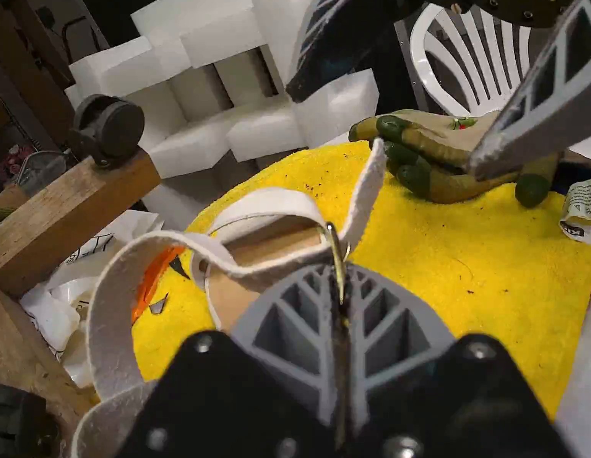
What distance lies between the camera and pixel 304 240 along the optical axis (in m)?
0.227

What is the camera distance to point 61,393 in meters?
0.210

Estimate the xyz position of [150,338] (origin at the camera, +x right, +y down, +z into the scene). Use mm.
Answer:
(-101, 77, 269)

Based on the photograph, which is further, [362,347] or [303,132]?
[303,132]

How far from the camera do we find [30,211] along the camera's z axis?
272 mm

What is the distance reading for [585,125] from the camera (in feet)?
0.250

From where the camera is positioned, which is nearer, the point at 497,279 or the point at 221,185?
the point at 497,279

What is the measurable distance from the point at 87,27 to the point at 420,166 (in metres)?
2.733

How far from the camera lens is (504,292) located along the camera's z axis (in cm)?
18.7

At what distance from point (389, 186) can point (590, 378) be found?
173mm

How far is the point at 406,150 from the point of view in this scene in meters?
0.251

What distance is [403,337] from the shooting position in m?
0.094

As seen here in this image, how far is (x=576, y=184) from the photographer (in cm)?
20.0

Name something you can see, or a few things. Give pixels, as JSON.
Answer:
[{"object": "buckle", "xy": [335, 244]}]

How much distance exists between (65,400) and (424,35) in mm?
1078

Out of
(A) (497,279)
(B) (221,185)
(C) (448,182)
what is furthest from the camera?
(B) (221,185)

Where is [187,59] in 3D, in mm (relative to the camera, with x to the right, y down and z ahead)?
(-284, -423, 912)

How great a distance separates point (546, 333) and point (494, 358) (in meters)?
0.115
